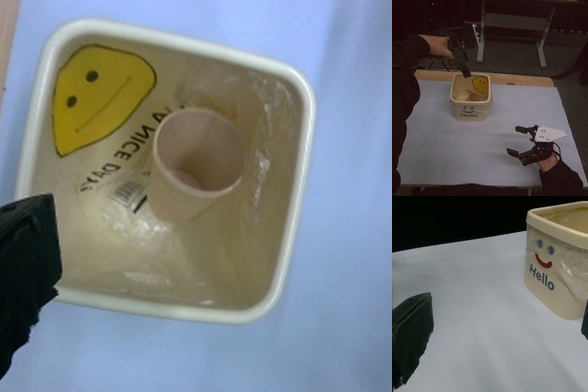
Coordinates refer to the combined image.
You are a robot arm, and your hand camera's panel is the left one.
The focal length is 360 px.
Compute the depth of the spot at [4, 160] in camera coordinates.
1. 0.334 m 2. 0.694 m 3. 1.445 m
=> 1
In this image, is the spot at [173, 25] over 0.16 m away from the camera?
1. No 2. Yes
=> 2
Depth-wise, the spot at [20, 134] or the spot at [283, 118]: which comes first?
1. the spot at [283, 118] 2. the spot at [20, 134]
=> 1
Depth reading at the spot at [337, 131]?
1. 0.355 m 2. 0.640 m 3. 0.197 m
=> 1
What is the depth value of the spot at [141, 244]?
1. 0.211 m 2. 0.324 m
=> 2
What's the depth to the spot at [317, 33]?
1. 0.349 m 2. 1.354 m 3. 0.688 m
=> 1
